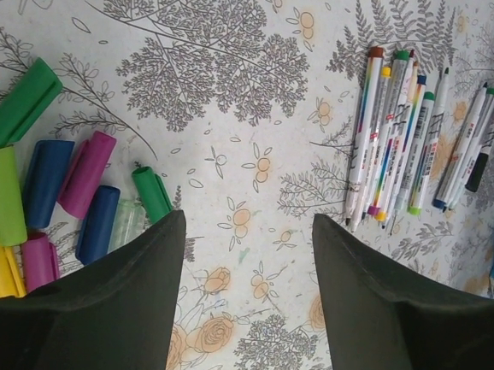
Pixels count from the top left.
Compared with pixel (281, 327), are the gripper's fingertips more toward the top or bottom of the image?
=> Top
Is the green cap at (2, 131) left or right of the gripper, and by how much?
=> Left by 10.2 centimeters
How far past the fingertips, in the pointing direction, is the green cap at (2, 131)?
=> Approximately 2.7 centimeters
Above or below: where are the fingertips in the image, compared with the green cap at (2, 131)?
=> Below
